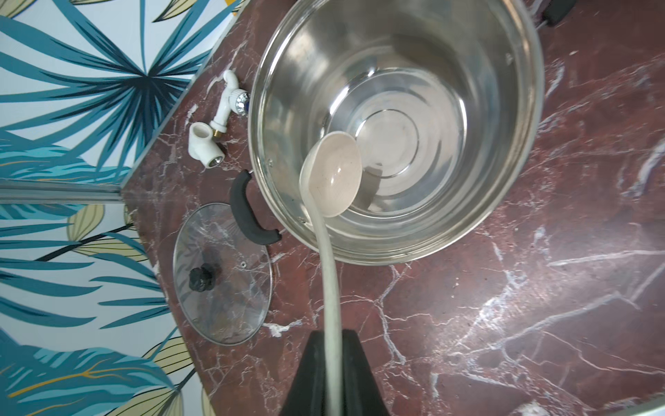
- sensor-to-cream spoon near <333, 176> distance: 26 centimeters
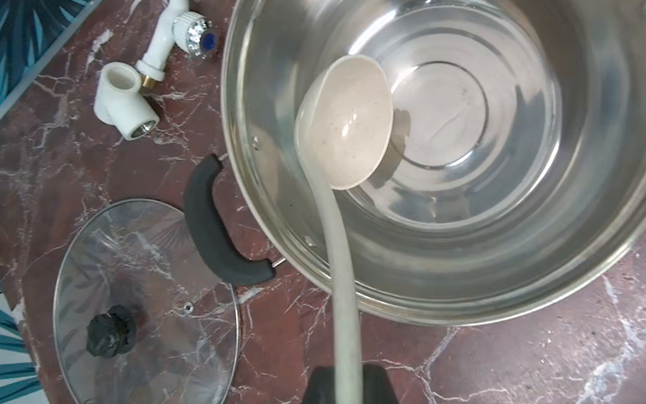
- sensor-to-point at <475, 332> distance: 30 centimeters
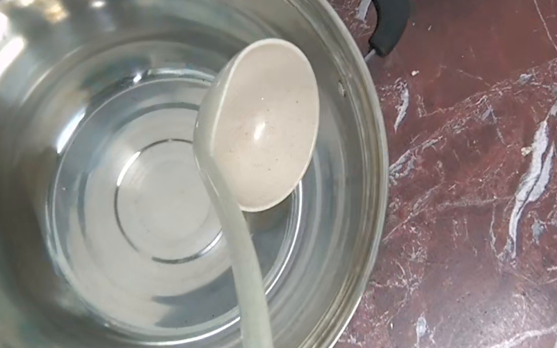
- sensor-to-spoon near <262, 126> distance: 26 centimeters
